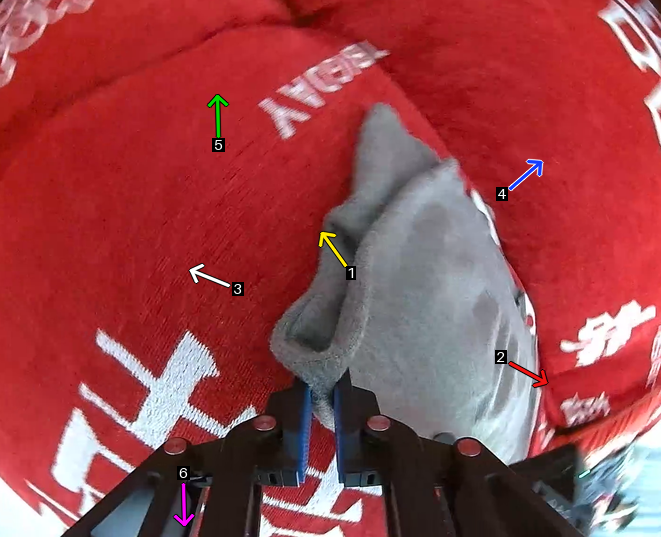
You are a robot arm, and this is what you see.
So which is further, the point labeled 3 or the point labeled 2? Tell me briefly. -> The point labeled 2 is further away.
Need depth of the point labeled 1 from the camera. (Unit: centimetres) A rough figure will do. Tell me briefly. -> Somewhere near 19 cm.
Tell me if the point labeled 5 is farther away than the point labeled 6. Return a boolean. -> True
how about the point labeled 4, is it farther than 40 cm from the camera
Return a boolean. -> False
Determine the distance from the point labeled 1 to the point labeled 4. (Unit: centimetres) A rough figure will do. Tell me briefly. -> Estimated: 27 cm.
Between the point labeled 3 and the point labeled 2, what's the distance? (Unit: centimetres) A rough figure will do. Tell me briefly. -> Roughly 71 cm in a straight line.
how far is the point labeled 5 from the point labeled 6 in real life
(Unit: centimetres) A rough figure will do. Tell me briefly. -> Around 24 cm.
